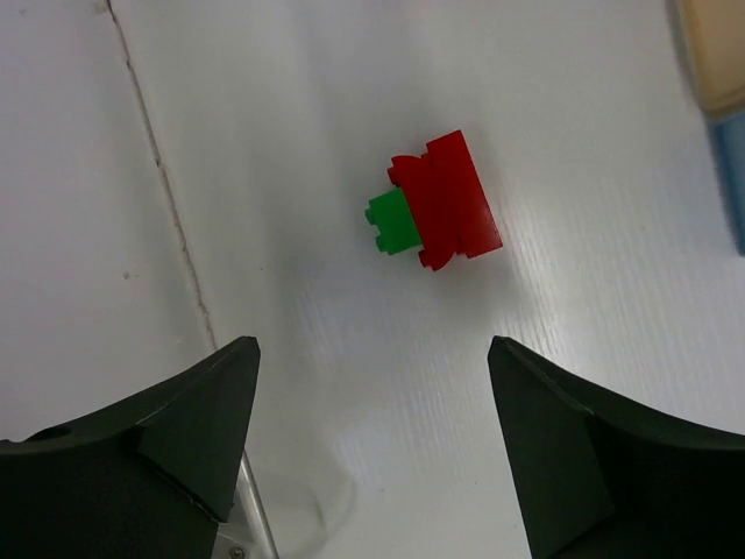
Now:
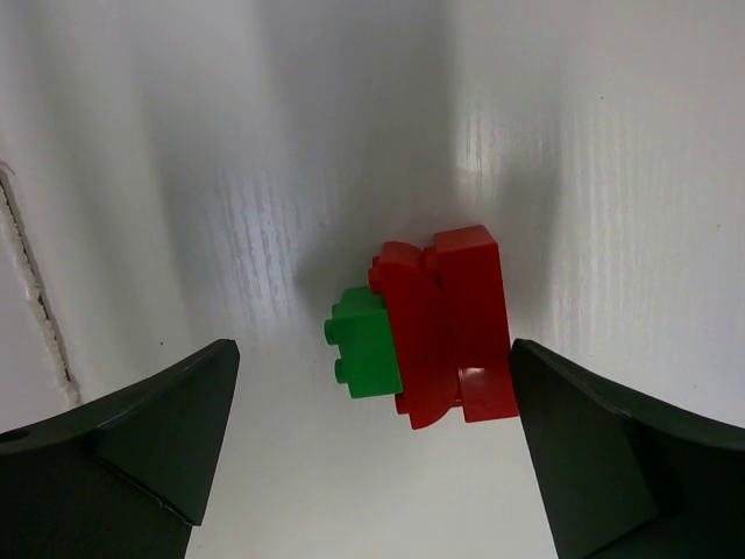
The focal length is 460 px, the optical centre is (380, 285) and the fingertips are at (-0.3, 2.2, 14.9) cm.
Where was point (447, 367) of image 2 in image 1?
[449, 224]
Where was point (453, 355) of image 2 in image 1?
[450, 213]
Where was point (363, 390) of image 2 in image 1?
[396, 248]
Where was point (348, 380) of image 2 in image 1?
[386, 247]
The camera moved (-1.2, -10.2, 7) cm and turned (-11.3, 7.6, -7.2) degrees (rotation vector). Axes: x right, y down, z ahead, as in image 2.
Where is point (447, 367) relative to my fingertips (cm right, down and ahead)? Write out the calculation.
Match in image 1: (449, 224)
Lens distortion: small
Corrected for the turn = (449, 224) rotated by (11.3, -7.6, 7.2) degrees = (402, 135)
Parallax in y = 135 - 367 = -232 px
Pixels from centre = 135 - 285 = -150 px
Depth = (focal length * move down - pixels from centre * move ahead) / parallax = (460 * (-10.2) - (-150) * 7) / (-232) = (-4692 - (-1050)) / (-232) = -3642 / (-232) = 15.7 cm
Right of the camera = (x - centre x) * depth / focal length = (447 - 380) * 15.7 / 460 = 2.3 cm
Down from the camera = (y - centre y) * depth / focal length = (367 - 285) * 15.7 / 460 = 2.8 cm
Offset = (right, down, depth) - fingertips = (2.3, 2.8, 15.7) - (-0.3, 2.2, 14.9) = (2.6, 0.6, 0.8) cm
If I closed now, would that point be between the fingertips? maybe
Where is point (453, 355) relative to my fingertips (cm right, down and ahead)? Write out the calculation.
Match in image 1: (450, 213)
Lens distortion: small
Corrected for the turn = (450, 213) rotated by (11.3, -7.6, 7.2) degrees = (405, 124)
Parallax in y = 124 - 355 = -231 px
Pixels from centre = 124 - 285 = -161 px
Depth = (focal length * move down - pixels from centre * move ahead) / parallax = (460 * (-10.2) - (-161) * 7) / (-231) = (-4692 - (-1127)) / (-231) = -3565 / (-231) = 15.4 cm
Right of the camera = (x - centre x) * depth / focal length = (453 - 380) * 15.4 / 460 = 2.4 cm
Down from the camera = (y - centre y) * depth / focal length = (355 - 285) * 15.4 / 460 = 2.3 cm
Offset = (right, down, depth) - fingertips = (2.4, 2.3, 15.4) - (-0.3, 2.2, 14.9) = (2.7, 0.1, 0.5) cm
If I closed now, would that point be between the fingertips? maybe
